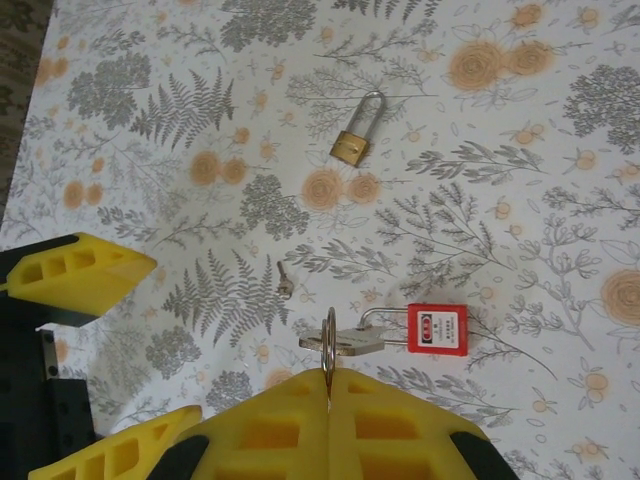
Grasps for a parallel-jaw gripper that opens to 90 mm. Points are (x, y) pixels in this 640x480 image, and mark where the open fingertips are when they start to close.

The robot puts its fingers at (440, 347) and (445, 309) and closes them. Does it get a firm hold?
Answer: No

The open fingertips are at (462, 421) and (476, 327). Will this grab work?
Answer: No

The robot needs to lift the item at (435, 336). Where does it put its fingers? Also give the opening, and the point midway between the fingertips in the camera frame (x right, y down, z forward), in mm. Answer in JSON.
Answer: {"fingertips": [[397, 326], [482, 330]], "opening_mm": 67, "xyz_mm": [94, 72, 317]}

